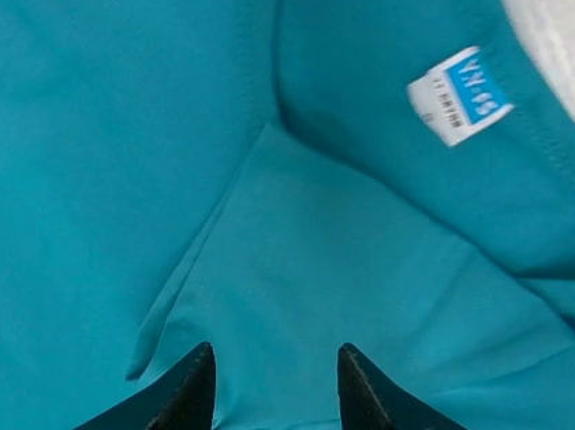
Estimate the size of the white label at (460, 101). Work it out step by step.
Physical size ≈ 2.6 cm
Opposite edges: (438, 64), (478, 131)
Size in the image = √((478 - 438)² + (131 - 64)²) = 78 px
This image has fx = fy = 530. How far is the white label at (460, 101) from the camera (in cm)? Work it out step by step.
Distance = focal length · physical size / size in the image = 530 · 2.6 / 78 = 17.7 cm
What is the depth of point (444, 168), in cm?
19.2
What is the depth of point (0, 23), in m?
0.219
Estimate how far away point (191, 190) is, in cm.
22.5
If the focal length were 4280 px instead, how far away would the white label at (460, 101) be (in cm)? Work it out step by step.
Distance = focal length · physical size / size in the image = 4280 · 2.6 / 78 = 142.7 cm
